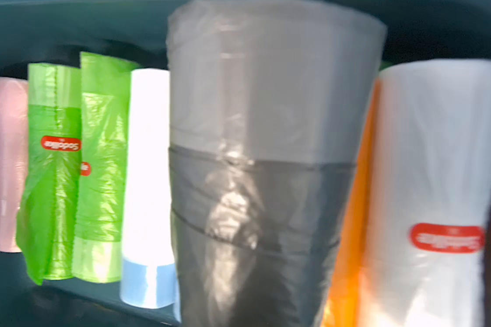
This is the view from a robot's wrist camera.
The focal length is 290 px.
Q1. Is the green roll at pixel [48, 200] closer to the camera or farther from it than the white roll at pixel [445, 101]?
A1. farther

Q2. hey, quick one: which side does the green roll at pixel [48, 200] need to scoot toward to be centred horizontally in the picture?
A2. right

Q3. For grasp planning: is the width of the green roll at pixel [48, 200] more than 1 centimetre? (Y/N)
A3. Y

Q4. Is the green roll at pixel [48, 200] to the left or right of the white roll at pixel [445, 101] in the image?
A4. left

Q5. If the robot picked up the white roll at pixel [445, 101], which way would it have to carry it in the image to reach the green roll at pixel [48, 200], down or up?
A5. down

